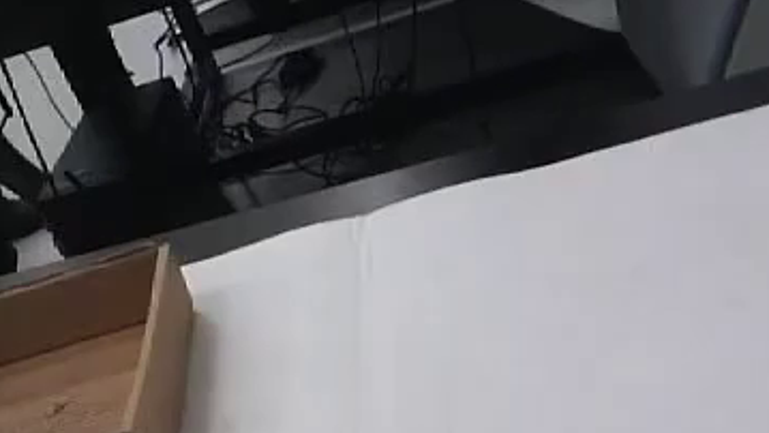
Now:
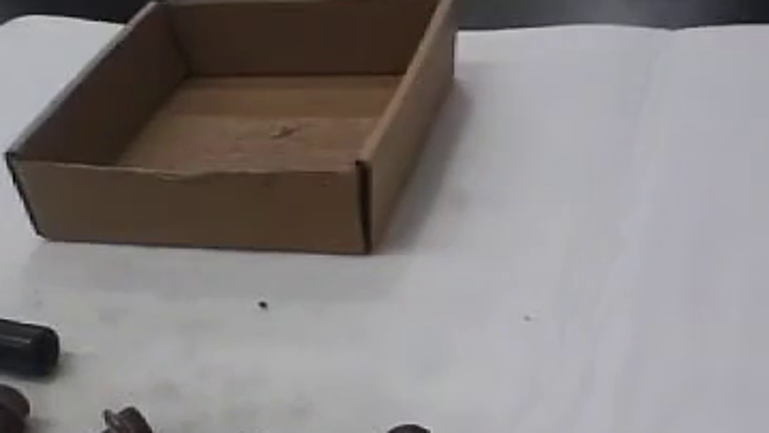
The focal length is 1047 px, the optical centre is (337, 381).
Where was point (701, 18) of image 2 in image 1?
[391, 196]
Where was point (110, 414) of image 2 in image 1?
out of view
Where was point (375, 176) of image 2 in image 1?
out of view
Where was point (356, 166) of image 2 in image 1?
out of view
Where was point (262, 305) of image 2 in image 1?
out of view
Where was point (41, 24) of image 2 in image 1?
out of view
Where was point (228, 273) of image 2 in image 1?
out of view
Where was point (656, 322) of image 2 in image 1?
out of view
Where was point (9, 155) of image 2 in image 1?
out of view
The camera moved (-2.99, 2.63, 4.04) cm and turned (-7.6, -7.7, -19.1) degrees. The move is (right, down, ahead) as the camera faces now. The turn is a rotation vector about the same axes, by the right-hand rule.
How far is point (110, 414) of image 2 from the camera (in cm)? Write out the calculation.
Same point in image 1: out of view, so can't triangulate
Estimated depth ≈ 33.4 cm
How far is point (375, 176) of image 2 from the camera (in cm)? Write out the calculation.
Same point in image 1: out of view, so can't triangulate
Estimated depth ≈ 38.9 cm
